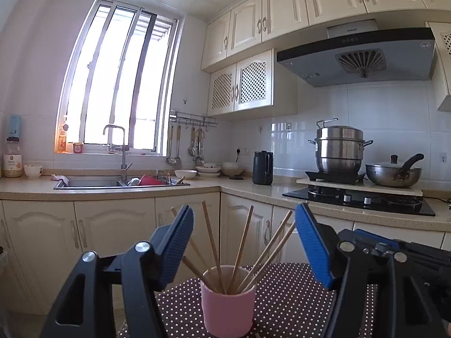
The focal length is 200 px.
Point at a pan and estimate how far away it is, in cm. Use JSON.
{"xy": [394, 172], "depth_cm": 65.9}
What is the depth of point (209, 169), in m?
1.588
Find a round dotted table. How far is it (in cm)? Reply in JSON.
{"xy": [293, 311], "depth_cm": 27.8}
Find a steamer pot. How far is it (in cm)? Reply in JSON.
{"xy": [339, 152], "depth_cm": 90.7}
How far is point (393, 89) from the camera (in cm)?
94.4
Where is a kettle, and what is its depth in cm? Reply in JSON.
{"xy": [263, 168], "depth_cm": 130.8}
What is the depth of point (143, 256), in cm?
6.6
